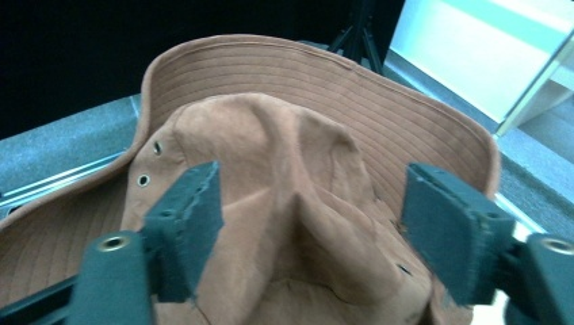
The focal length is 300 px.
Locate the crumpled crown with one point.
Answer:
[298,197]

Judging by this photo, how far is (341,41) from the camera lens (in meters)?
1.51

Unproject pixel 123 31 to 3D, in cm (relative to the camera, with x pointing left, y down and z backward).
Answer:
(61.1, -49.0, -109.8)

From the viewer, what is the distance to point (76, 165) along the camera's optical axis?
1.24 meters

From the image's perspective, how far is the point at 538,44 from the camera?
1090 millimetres

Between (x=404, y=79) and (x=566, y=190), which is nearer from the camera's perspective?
(x=566, y=190)

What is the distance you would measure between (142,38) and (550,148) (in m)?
1.86

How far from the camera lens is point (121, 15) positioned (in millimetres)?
1056

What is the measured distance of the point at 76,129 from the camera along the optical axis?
1.38 metres

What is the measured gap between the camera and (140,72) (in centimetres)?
126.0

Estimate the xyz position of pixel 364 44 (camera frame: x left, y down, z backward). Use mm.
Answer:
(-385, -582, -1444)

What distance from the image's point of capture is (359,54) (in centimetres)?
153.9

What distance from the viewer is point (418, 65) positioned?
158.3 cm

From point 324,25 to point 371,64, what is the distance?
0.32 m

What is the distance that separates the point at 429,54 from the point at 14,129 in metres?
1.87

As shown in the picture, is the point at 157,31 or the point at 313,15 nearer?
the point at 157,31

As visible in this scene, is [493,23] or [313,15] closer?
[493,23]

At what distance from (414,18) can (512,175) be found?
2.858 feet
